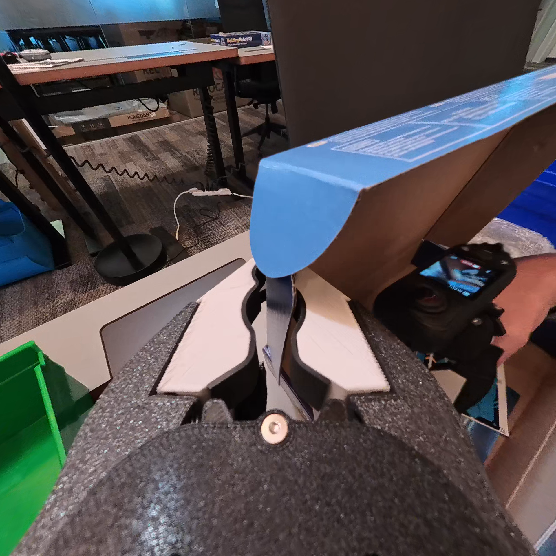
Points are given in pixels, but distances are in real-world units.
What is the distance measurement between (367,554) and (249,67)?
8.362 ft

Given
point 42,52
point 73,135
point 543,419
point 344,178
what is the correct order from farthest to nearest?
1. point 73,135
2. point 42,52
3. point 543,419
4. point 344,178

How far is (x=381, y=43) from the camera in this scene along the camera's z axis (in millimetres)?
278

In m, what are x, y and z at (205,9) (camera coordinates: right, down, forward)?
(-0.820, -3.043, 2.648)

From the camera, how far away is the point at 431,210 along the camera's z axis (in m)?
0.224

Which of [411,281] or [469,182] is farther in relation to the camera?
[469,182]

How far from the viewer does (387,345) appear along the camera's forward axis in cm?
7.6

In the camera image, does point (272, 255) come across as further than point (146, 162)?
No

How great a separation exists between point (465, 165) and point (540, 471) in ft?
1.022

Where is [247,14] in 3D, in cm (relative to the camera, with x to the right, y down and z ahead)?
(-25.9, -224.8, 199.3)

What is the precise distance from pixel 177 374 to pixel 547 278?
0.275m

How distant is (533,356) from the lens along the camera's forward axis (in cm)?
30.9

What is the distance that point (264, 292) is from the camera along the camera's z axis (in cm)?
15.3

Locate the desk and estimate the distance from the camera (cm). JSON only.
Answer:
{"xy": [75, 336], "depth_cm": 35.1}

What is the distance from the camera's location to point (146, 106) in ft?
9.726

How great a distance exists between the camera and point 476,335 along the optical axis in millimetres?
176

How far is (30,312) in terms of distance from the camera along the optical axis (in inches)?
47.28

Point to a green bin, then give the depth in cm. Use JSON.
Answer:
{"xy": [24, 436], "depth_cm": 26.8}

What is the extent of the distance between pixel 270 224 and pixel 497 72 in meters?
0.541
